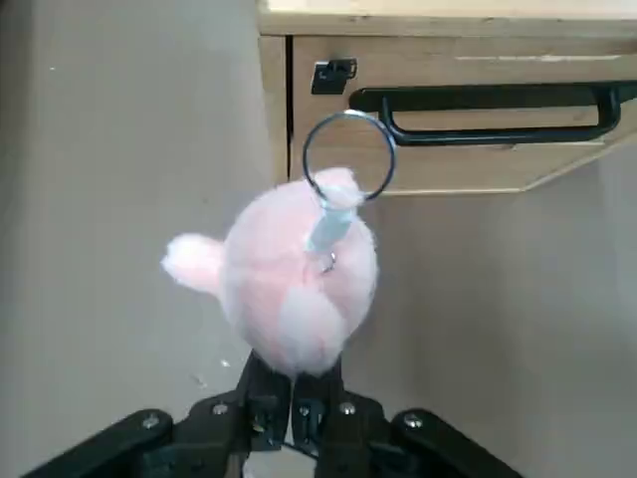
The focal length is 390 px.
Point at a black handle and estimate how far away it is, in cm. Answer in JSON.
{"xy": [607, 97], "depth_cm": 26.4}
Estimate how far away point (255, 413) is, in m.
0.113
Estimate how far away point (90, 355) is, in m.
0.453
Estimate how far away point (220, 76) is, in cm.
51.9
